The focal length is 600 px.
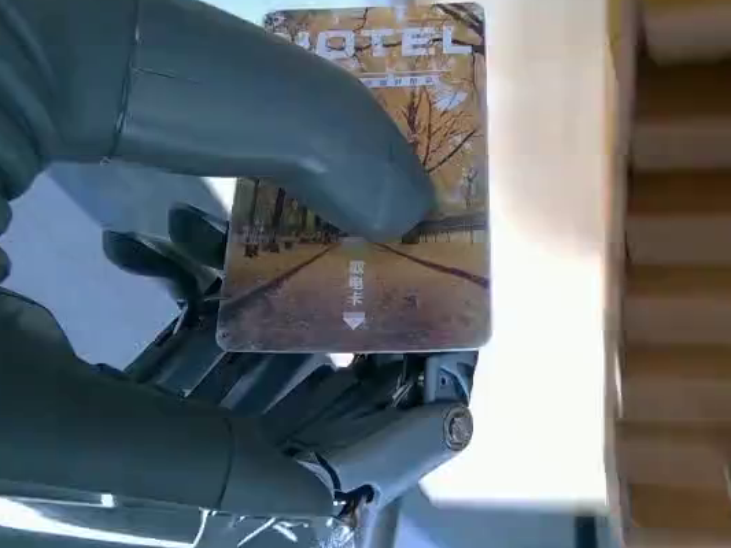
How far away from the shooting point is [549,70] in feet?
0.74

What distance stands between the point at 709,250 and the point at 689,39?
59mm

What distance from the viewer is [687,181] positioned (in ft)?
0.53

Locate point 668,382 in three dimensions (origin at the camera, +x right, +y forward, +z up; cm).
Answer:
(9.4, 17.5, -3.4)

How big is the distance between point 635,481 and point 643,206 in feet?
0.33

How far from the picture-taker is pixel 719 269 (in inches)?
6.51

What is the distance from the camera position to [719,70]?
152 millimetres

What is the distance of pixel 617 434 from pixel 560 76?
5.34 inches

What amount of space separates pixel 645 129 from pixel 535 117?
0.312ft

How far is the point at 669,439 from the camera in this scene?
0.18 meters

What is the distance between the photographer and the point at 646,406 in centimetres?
18.6

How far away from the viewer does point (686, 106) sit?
0.491 ft

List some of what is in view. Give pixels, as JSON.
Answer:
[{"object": "brown hotel card", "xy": [355, 281]}]

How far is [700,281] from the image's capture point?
16.5 centimetres

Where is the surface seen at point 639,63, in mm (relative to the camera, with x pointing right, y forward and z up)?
(73, 152, 56)
